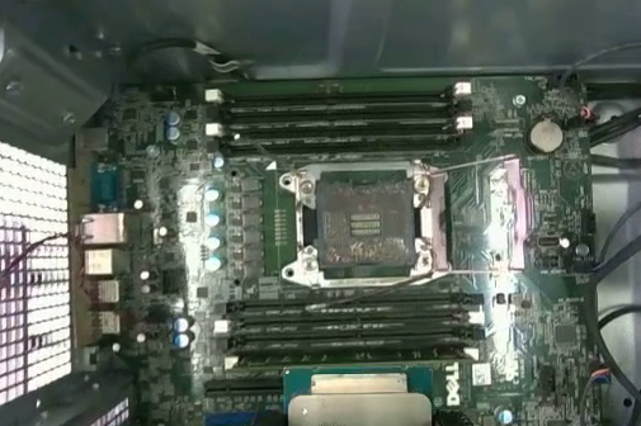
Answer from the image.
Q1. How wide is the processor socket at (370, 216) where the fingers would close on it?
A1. Approx. 8.7cm

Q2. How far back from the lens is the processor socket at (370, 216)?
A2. Approx. 30.8cm

